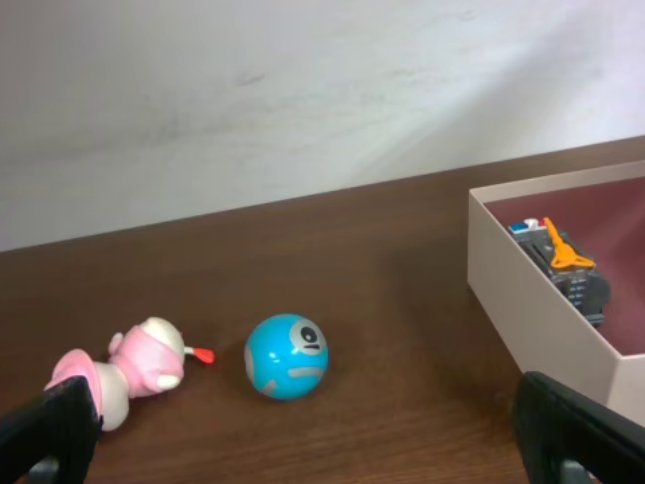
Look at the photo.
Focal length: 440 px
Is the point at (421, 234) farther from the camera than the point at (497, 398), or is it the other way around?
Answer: the point at (421, 234)
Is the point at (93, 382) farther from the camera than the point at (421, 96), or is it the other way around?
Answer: the point at (421, 96)
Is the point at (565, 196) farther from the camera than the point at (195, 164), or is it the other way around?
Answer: the point at (195, 164)
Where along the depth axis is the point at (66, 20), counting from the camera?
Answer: around 19.8 inches
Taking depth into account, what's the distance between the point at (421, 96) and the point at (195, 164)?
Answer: around 12.5 inches
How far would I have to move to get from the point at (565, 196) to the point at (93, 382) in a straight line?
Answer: around 14.7 inches
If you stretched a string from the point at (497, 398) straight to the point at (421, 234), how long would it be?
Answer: around 9.0 inches
